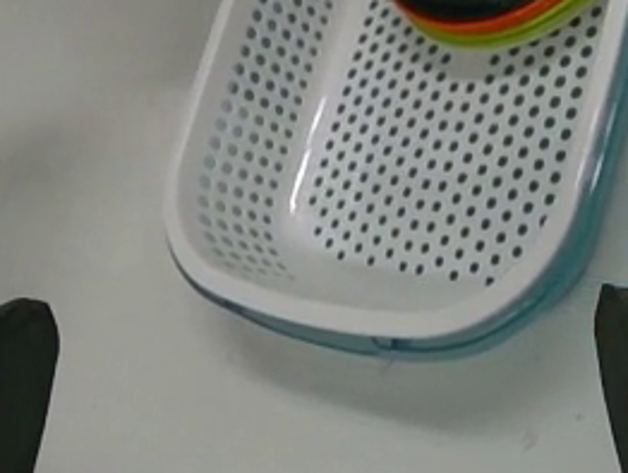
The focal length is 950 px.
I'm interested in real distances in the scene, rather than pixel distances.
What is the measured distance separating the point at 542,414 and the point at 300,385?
0.143m

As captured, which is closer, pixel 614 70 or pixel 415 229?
pixel 614 70

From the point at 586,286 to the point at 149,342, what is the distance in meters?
0.285

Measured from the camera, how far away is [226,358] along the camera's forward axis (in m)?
0.571

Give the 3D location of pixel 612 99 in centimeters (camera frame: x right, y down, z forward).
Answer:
(12.4, -5.7, 38.5)

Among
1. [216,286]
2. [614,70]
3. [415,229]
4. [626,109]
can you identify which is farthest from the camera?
[415,229]

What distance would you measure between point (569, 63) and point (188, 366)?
287 millimetres

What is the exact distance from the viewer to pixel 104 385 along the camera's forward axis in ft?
2.038

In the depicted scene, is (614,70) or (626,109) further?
(626,109)

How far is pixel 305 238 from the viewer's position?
543 millimetres

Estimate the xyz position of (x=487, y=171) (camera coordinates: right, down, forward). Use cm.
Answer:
(9.2, -3.4, 49.8)

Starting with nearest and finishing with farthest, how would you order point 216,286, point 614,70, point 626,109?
1. point 614,70
2. point 626,109
3. point 216,286

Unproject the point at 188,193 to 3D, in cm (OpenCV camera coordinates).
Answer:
(-6.6, -2.3, 50.4)

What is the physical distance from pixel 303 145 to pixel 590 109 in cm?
21.1

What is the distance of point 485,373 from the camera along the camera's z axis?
0.473 m

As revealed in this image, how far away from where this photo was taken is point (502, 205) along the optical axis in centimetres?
48.6

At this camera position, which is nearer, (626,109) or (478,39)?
(626,109)

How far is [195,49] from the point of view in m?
0.674

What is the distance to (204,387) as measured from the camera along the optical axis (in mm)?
573

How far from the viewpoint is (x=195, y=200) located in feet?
1.655

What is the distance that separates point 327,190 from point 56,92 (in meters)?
0.304

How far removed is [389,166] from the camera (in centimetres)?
53.3

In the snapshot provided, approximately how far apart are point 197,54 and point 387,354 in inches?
12.98
